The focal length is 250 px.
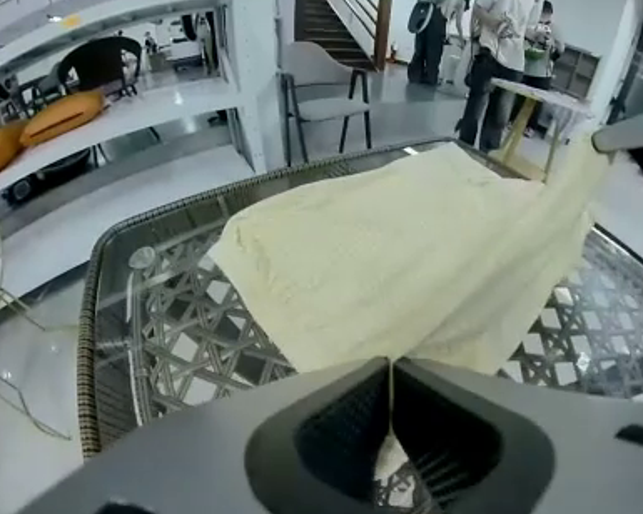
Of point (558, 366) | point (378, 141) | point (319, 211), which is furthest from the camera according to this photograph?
point (378, 141)

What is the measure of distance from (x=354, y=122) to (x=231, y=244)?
1.954 metres

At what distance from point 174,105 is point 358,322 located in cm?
102.0

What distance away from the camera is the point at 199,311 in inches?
7.89

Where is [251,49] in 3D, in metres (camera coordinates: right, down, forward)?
(-0.409, -1.046, 1.078)

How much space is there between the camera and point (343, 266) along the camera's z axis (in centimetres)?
19.6

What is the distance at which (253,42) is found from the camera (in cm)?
105.6

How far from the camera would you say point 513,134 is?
1.015 meters

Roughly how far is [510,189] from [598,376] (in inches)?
9.77

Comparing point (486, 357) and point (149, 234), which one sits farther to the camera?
point (149, 234)

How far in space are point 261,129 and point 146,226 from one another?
1347 millimetres

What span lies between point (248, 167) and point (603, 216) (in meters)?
2.570

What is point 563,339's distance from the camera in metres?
0.135

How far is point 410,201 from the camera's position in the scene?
250mm

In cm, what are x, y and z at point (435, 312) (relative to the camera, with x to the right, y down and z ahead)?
(7.7, 4.0, 16.0)

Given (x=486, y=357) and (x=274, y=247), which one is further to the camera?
(x=274, y=247)

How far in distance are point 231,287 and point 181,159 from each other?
153.4 cm

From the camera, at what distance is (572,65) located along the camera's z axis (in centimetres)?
157.9

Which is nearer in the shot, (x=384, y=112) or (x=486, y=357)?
(x=486, y=357)

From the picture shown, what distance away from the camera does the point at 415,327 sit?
0.500 ft

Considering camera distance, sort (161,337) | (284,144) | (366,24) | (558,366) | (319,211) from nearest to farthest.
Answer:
(558,366) → (161,337) → (319,211) → (284,144) → (366,24)

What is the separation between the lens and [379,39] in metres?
2.810

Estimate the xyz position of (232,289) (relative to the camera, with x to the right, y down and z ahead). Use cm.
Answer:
(-7.3, 2.7, 21.0)
